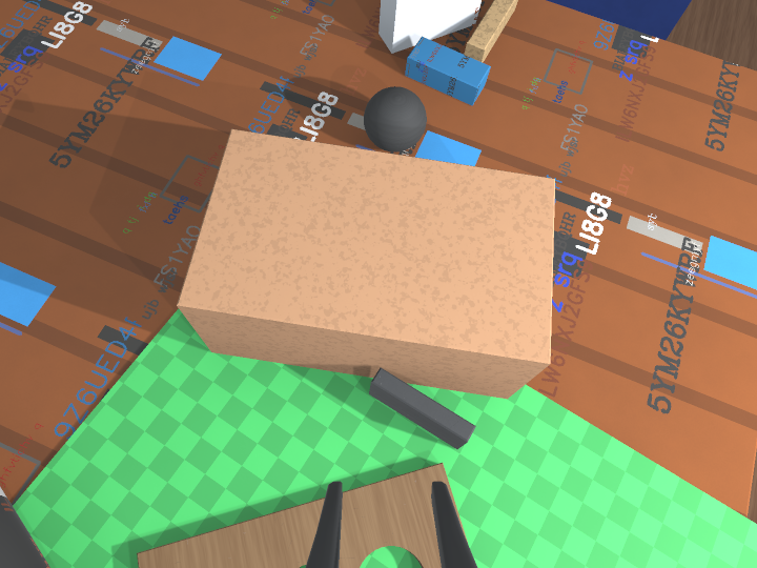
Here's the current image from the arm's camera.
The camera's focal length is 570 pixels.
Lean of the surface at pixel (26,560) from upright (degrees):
12
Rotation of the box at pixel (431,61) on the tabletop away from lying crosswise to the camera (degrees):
28
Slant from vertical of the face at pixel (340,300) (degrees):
90
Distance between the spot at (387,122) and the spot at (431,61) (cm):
7.3
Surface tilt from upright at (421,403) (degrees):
89
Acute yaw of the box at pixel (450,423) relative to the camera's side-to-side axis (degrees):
32
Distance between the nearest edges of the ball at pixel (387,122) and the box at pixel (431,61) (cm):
3.3
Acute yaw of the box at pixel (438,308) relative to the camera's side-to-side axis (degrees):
8
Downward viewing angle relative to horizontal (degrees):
67
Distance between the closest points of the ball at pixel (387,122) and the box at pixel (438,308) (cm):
4.6
